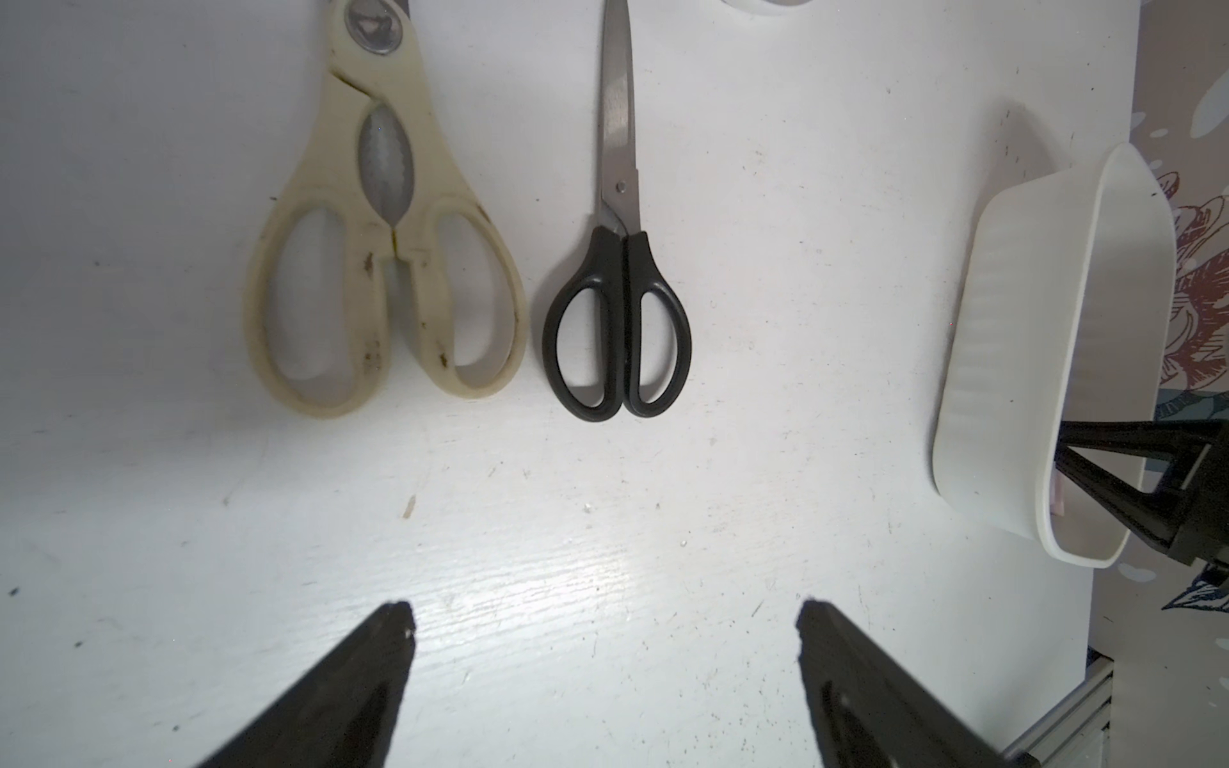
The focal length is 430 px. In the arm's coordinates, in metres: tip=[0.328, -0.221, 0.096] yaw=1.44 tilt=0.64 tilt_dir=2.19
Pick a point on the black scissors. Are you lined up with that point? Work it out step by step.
Black scissors: at (618, 319)
Going straight down, the gripper lands at: (506, 504)
Offset right in the image ≈ 0.042 m
Offset up in the image ≈ 0.068 m
Image right, in the arm's axes = (cos(yaw), sin(yaw)) = (cos(1.44), sin(1.44)) = (0.130, 0.991)
Image up, in the arm's axes = (-sin(yaw), cos(yaw)) = (-0.991, 0.130)
Move = offset right · image right + offset up · image up = 0.042 · (0.130, 0.991) + 0.068 · (-0.991, 0.130) = (-0.062, 0.050) m
New position = tip + move = (0.328, -0.221) + (-0.062, 0.050) = (0.266, -0.171) m
Length of the move = √((-0.062)² + 0.050²) = 0.080 m
Lined up (within 0.02 m)? 0.080 ≥ 0.02, so no
